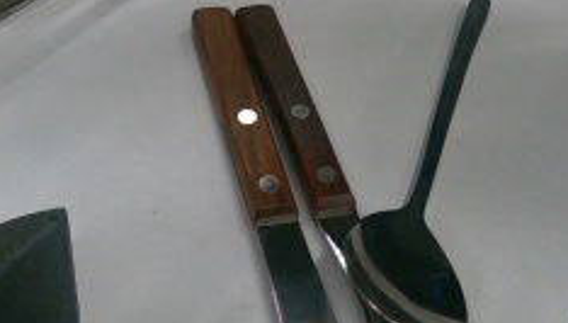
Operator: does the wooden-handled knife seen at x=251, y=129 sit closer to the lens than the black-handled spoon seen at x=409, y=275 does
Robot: no
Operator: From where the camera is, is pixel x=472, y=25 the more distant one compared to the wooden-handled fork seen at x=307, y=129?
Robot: yes
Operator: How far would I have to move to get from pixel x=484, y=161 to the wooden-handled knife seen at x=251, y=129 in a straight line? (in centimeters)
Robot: Estimated: 8.2 cm.
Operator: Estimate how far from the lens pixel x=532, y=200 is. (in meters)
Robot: About 0.173 m from the camera.
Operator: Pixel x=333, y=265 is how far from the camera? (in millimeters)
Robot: The depth is 147 mm.
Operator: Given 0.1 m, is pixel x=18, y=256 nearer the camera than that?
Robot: yes
